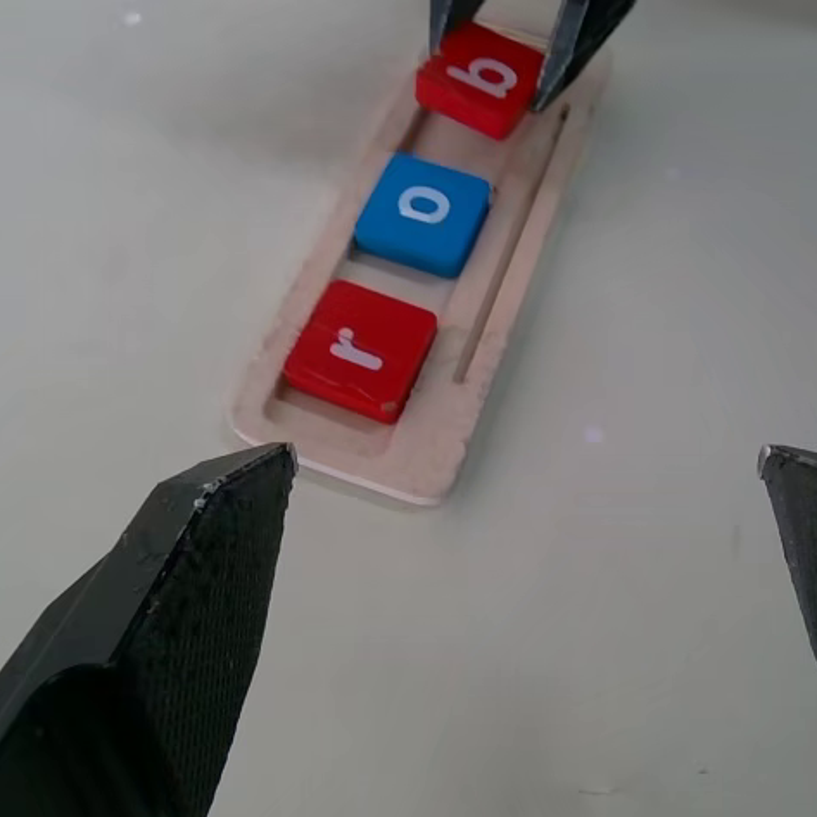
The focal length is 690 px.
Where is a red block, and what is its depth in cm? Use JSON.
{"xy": [477, 82], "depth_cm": 19.2}
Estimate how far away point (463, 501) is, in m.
0.170
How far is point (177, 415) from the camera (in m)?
0.177
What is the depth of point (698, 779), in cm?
14.3
